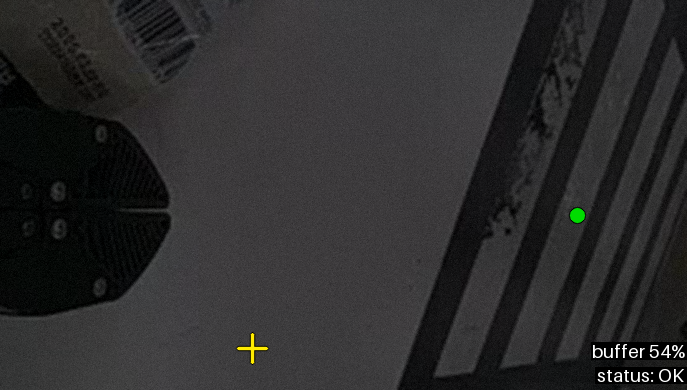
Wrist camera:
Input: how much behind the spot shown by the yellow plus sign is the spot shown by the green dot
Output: How much farther the spot shown by the green dot is than the spot shown by the yellow plus sign from the camera: 2.770 m.
